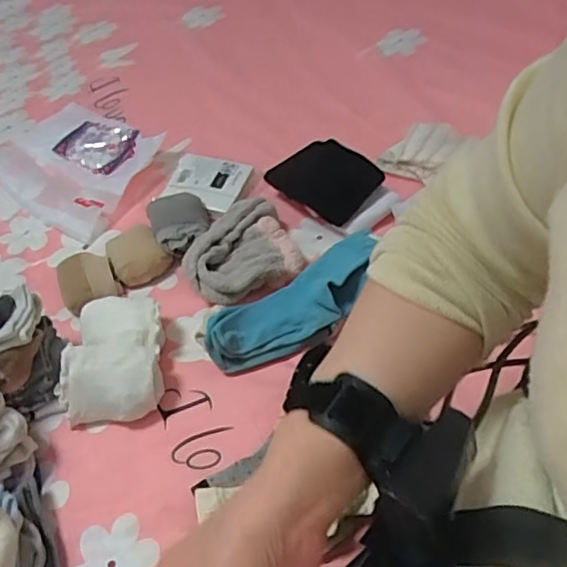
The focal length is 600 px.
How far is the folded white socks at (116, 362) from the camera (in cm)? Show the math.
Edges: (110, 297), (110, 422)
True size ≈ 12.4 cm
Size in pixels = 422 - 297 = 125 px
Depth = focal length · true size / size in pixels = 600 · 12.4 / 125 = 59.5 cm
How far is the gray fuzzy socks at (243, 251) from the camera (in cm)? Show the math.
Edges: (192, 286), (286, 229)
True size ≈ 12.2 cm
Size in pixels = √((286 - 192)² + (286 - 229)²) = 110 px
Depth = focal length · true size / size in pixels = 600 · 12.2 / 110 = 66.5 cm
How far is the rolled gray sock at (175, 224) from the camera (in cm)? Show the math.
Edges: (150, 202), (192, 242)
True size ≈ 6.9 cm
Size in pixels = √((192 - 150)² + (242 - 202)²) = 58 px
Depth = focal length · true size / size in pixels = 600 · 6.9 / 58 = 71.4 cm
